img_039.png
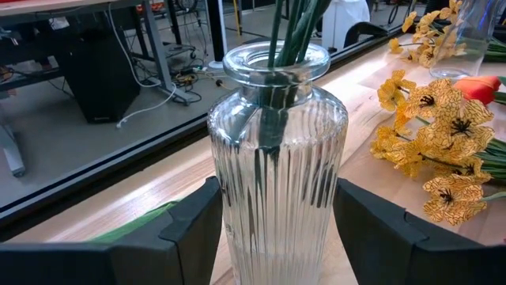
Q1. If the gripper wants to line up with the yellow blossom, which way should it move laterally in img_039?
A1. Right

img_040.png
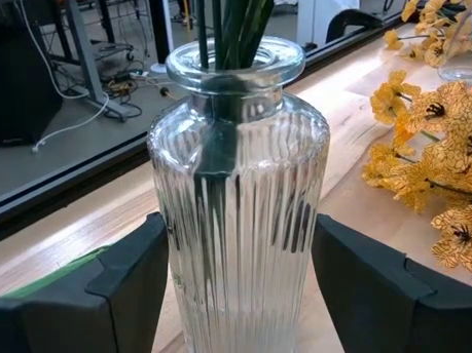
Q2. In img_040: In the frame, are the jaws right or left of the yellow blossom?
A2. Left

